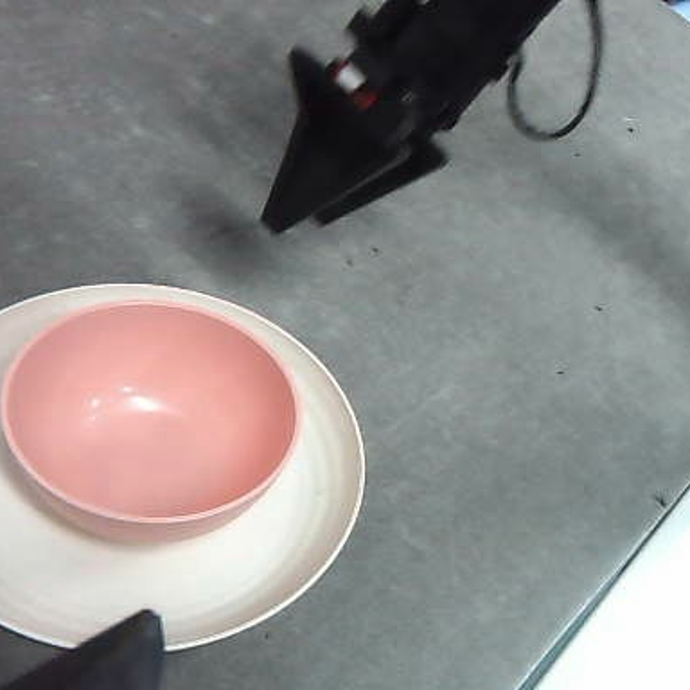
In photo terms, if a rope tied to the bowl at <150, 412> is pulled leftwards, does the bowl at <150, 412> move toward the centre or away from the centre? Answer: away from the centre
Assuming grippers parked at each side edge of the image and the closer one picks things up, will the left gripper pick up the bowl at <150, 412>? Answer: yes
